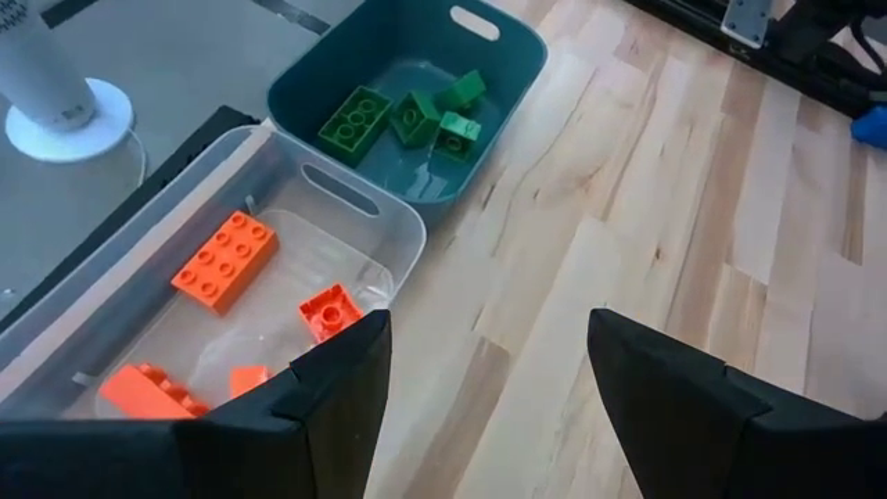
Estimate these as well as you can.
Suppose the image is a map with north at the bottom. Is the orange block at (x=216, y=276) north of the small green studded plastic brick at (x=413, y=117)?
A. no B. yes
B.
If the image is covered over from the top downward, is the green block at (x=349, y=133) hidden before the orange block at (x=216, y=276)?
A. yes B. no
A.
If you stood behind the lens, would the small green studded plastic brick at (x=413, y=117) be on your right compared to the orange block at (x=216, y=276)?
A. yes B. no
A.
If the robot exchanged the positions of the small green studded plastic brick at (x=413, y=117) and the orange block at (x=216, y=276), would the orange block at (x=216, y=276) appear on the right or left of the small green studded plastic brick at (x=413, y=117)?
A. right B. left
A.
